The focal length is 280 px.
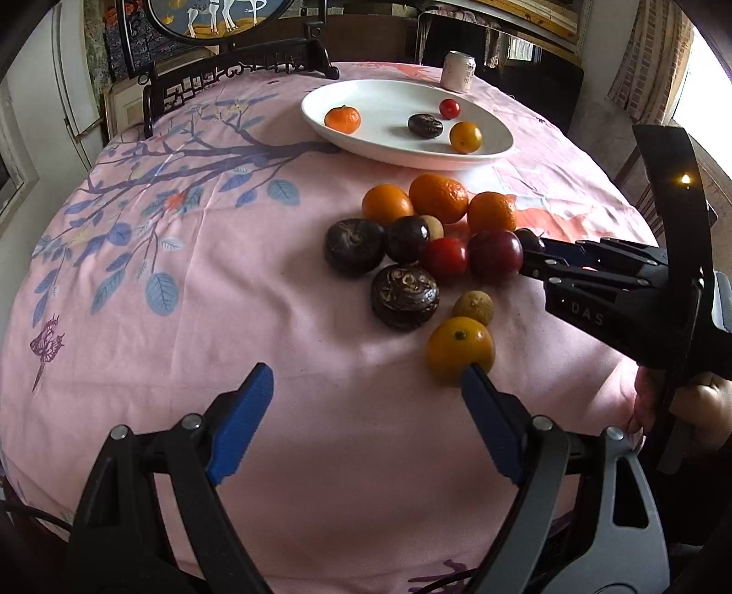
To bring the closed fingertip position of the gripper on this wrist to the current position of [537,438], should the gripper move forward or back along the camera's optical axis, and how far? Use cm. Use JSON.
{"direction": "back", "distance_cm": 6.8}

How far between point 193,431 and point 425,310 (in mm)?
123

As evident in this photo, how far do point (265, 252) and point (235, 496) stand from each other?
0.154m

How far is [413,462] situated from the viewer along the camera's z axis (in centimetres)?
11.6

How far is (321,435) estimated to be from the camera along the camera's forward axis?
0.122 metres

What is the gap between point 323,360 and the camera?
146mm

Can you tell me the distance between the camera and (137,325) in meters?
0.143

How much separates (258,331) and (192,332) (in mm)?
44

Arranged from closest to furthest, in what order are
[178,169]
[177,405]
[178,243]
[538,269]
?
[177,405] < [538,269] < [178,243] < [178,169]

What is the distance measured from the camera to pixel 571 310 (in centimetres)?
10.8

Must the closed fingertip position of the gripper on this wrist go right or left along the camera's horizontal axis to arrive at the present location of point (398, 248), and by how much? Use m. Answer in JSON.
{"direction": "right", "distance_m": 0.019}

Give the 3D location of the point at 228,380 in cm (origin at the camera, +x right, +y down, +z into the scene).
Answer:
(-7.4, 4.9, 13.4)

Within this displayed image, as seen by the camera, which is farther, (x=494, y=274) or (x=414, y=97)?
(x=414, y=97)

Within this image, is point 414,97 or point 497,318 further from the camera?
point 414,97

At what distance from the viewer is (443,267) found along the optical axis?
16.5 centimetres

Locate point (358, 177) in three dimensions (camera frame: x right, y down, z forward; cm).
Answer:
(-0.7, -10.2, 23.9)

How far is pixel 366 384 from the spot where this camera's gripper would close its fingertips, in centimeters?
1.7

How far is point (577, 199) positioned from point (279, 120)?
0.390m

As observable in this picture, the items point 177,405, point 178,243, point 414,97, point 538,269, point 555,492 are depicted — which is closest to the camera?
point 555,492

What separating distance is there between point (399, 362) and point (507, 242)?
98mm

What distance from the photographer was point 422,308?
149 mm

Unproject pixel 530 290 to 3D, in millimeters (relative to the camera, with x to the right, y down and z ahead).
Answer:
(122, 0, 183)

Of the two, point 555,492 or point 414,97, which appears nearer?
point 555,492

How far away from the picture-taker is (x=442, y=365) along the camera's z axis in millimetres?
125

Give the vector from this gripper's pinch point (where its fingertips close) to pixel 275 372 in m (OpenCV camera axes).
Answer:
(-0.048, 0.009, 0.009)

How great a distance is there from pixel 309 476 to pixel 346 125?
0.297 m

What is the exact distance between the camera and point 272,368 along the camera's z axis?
0.462ft
